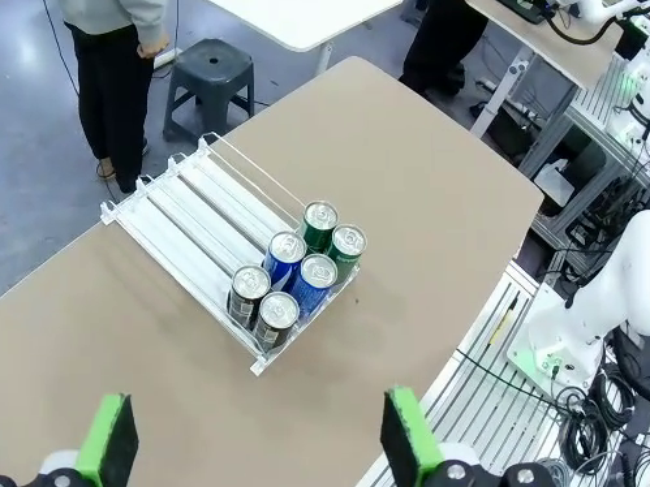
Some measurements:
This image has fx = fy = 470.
<question>Give me the width of the blue-and-white can seen at x=288, y=249, please.</question>
<answer>About 1.8 in</answer>
<question>What's the end-to-end length of the blue-and-white can seen at x=288, y=249?</question>
<answer>About 2.8 in</answer>
<question>Please tell me the depth of the green can seen at x=349, y=242 as seen from the camera.</question>
<answer>About 25.7 in</answer>
